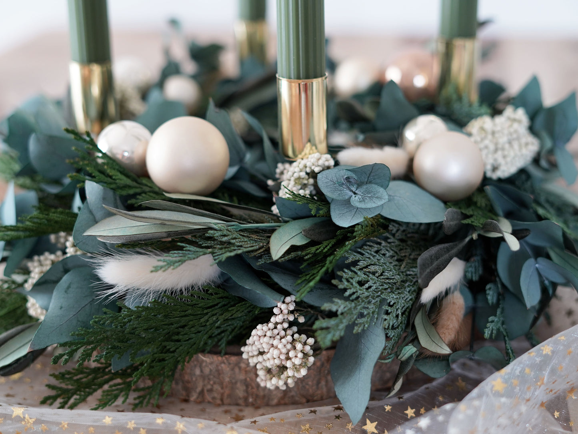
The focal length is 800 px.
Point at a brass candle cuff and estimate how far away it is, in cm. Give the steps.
Location: (302, 116)
Endpoints: (302, 80), (303, 157)
Size in pixels = sqrt((303 - 302)**2 + (157 - 80)**2) = 77 px
Actual size ~ 3.8 cm
Depth = focal length * actual size / size in pixels = 800 * 3.8 / 77 = 39.5 cm
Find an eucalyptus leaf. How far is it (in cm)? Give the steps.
Location: (356, 366)
Endpoints: (351, 420), (378, 315)
Size in pixels = sqrt((378 - 351)**2 + (420 - 315)**2) = 108 px
Actual size ~ 4.8 cm
Depth = focal length * actual size / size in pixels = 800 * 4.8 / 108 = 35.6 cm
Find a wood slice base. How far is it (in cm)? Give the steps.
Location: (249, 393)
Endpoints: (173, 382), (392, 380)
Size in pixels = sqrt((392 - 173)**2 + (382 - 380)**2) = 219 px
Actual size ~ 10.4 cm
Depth = focal length * actual size / size in pixels = 800 * 10.4 / 219 = 38.0 cm
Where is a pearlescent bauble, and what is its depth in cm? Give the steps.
Location: (187, 156)
Endpoints: (147, 151), (228, 161)
Size in pixels = sqrt((228 - 147)**2 + (161 - 151)**2) = 82 px
Actual size ~ 4.1 cm
Depth = focal length * actual size / size in pixels = 800 * 4.1 / 82 = 40.0 cm
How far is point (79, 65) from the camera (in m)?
0.466
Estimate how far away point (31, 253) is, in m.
0.421
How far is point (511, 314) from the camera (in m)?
0.394
